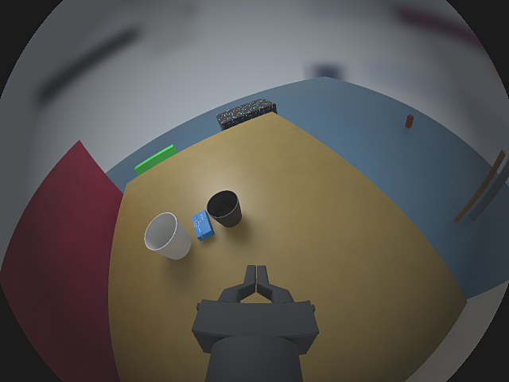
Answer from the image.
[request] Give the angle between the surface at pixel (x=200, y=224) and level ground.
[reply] 0°
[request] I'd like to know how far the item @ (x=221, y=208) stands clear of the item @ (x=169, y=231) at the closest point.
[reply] 7.6 cm
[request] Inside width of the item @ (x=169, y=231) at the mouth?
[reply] 10.2 cm
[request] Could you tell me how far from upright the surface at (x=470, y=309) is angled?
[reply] 0°
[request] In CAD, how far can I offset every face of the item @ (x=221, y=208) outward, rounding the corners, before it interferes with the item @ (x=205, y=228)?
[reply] 2.2 cm
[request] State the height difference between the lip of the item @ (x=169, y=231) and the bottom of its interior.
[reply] 8.1 cm
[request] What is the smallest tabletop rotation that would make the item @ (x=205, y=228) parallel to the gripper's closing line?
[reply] 63°
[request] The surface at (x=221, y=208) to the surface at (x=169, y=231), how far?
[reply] 16.9 cm
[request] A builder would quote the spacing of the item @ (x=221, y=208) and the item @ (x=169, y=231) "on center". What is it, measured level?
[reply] 16.9 cm
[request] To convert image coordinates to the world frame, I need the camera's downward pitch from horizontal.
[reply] 46°
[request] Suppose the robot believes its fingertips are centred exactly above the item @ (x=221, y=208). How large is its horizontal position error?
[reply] 22.4 cm
